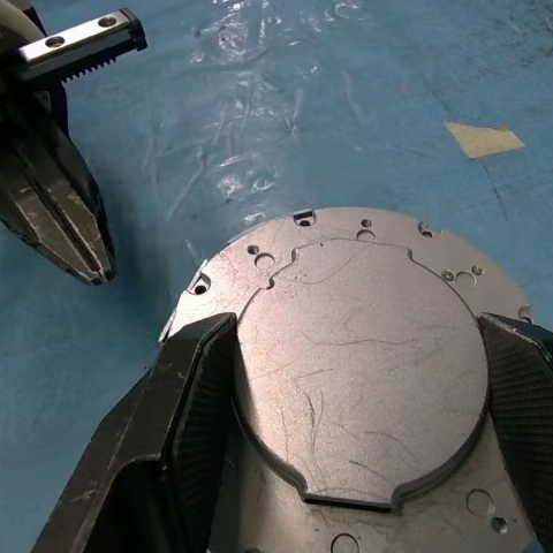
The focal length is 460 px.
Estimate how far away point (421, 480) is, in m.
0.08
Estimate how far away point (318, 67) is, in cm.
25.8
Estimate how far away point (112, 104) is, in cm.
27.3
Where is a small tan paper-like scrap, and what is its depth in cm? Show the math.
Pixel: (477, 141)
Edges: (456, 139), (524, 146)
Apparent size = √((524 - 456)² + (146 - 139)²) = 68 px
Real size ≈ 2.8 cm
Depth = focal length · real size / apparent size = 460 · 2.8 / 68 = 18.9 cm
